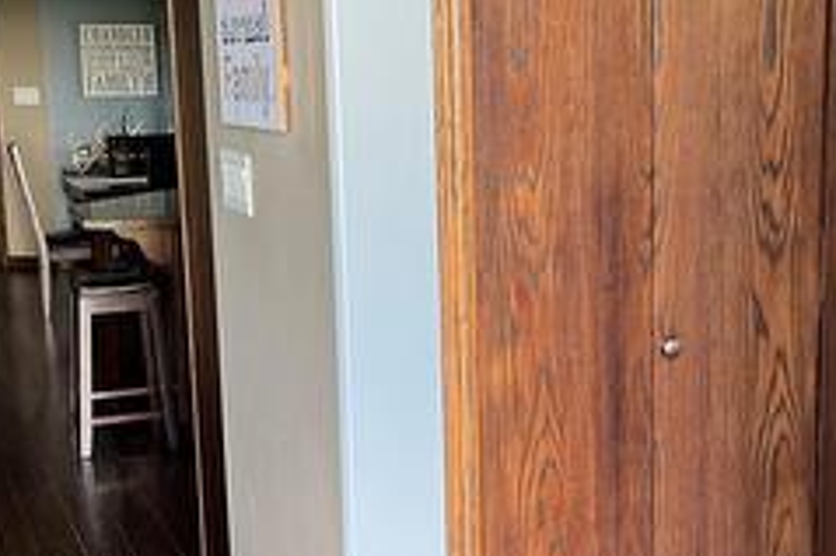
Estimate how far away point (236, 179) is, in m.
2.420
